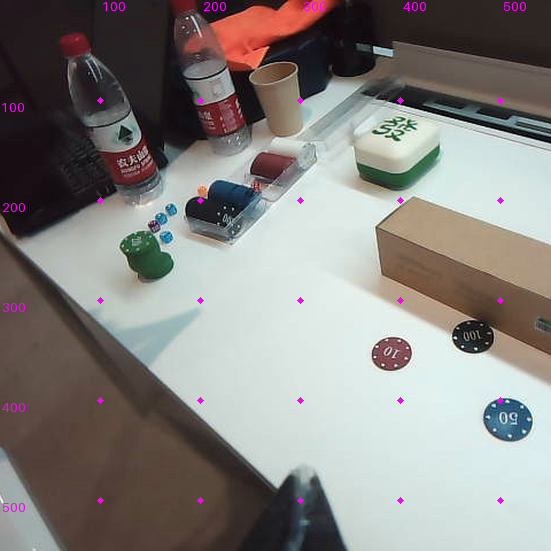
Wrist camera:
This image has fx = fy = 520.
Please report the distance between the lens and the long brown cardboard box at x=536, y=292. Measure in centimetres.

44.1

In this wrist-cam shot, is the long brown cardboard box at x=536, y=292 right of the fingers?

yes

